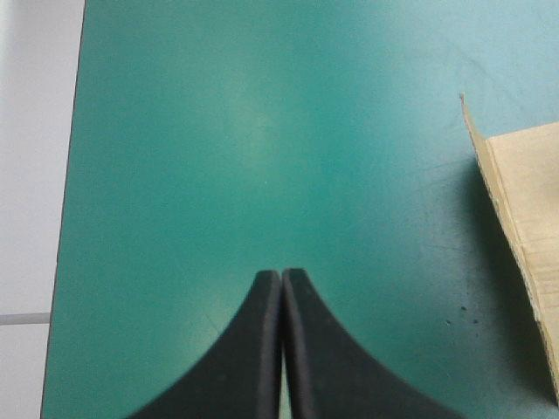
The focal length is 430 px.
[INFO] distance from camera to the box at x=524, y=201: 0.300 meters
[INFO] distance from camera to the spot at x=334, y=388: 0.065 meters
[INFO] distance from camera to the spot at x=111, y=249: 0.420 meters
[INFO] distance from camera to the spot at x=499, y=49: 0.334 meters
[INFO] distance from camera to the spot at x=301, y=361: 0.074 meters
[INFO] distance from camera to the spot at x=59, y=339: 0.415 meters
